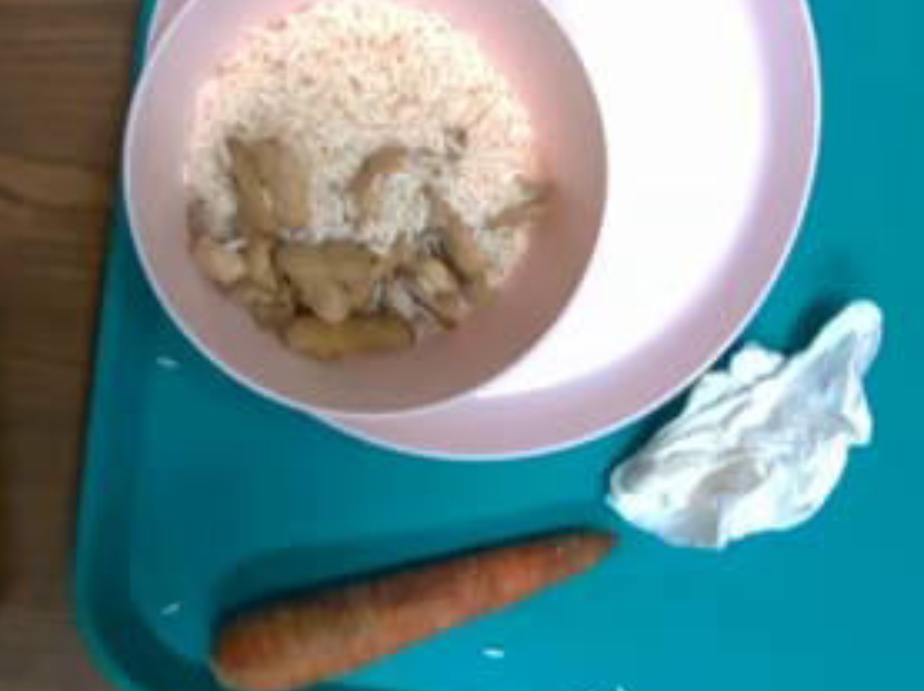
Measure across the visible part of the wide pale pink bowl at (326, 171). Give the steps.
Actual size ≈ 12.1 cm
Opposite edges: (125, 171), (605, 171)
Size in the image = 605 - 125 = 480 px
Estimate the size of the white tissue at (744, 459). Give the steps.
Actual size ≈ 9.0 cm
Opposite edges: (667, 540), (879, 319)
Size in the image = √((879 - 667)² + (540 - 319)²) = 306 px
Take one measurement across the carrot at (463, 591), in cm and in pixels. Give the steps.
Actual size ≈ 12.6 cm
Opposite edges: (215, 666), (614, 547)
Size in the image = √((614 - 215)² + (666 - 547)²) = 416 px
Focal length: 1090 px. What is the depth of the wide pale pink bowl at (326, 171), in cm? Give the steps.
Depth = focal length · actual size / size in the image = 1090 · 12.1 / 480 = 27.5 cm
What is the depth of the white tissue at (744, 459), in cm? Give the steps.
Depth = focal length · actual size / size in the image = 1090 · 9.0 / 306 = 32.1 cm
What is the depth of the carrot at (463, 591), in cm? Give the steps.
Depth = focal length · actual size / size in the image = 1090 · 12.6 / 416 = 33.0 cm
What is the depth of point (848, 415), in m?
0.316
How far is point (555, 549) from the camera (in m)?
0.331
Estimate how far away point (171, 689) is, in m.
0.331
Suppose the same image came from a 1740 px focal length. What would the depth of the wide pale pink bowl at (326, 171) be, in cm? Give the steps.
Depth = focal length · actual size / size in the image = 1740 · 12.1 / 480 = 43.9 cm
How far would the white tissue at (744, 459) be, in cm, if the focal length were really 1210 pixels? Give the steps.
Depth = focal length · actual size / size in the image = 1210 · 9.0 / 306 = 35.6 cm
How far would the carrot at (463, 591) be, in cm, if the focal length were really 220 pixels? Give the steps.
Depth = focal length · actual size / size in the image = 220 · 12.6 / 416 = 6.7 cm
